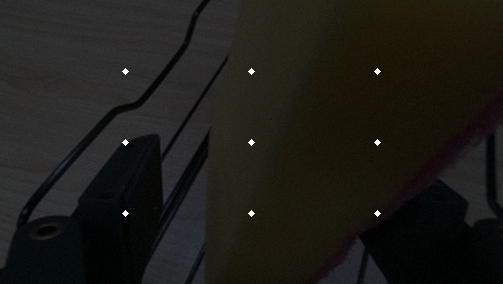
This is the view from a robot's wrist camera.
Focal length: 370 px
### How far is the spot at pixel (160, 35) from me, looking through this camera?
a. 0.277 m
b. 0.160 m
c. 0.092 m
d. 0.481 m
a. 0.277 m

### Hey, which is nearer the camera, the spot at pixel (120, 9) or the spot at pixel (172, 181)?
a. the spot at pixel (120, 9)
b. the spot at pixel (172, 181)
b. the spot at pixel (172, 181)

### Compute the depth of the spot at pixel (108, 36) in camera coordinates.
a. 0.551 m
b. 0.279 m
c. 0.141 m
b. 0.279 m

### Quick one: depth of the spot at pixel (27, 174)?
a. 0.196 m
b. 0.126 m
a. 0.196 m

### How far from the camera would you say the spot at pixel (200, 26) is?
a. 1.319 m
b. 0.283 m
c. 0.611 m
b. 0.283 m

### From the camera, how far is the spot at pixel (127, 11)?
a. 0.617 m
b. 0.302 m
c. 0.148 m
b. 0.302 m

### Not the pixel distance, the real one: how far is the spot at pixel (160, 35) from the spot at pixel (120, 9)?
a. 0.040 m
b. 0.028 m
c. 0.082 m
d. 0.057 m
d. 0.057 m

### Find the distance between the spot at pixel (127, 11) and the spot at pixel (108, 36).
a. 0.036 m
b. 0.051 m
a. 0.036 m

